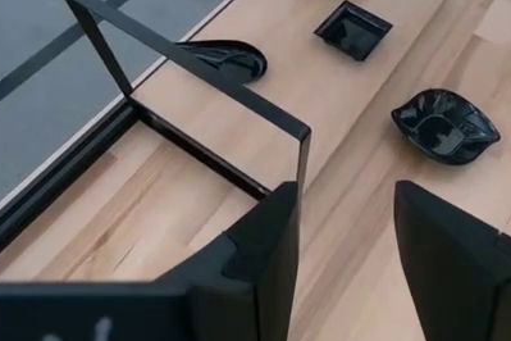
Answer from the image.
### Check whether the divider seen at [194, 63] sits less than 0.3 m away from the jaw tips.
yes

